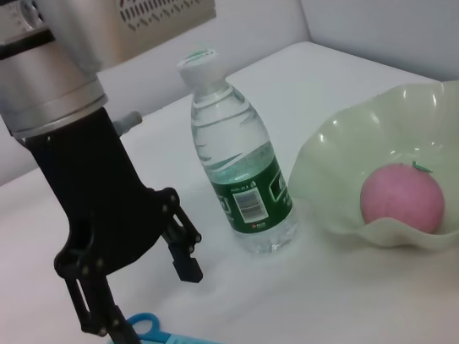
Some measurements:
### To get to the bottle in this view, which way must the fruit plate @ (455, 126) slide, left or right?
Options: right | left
left

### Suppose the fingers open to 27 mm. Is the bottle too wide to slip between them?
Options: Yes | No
Yes

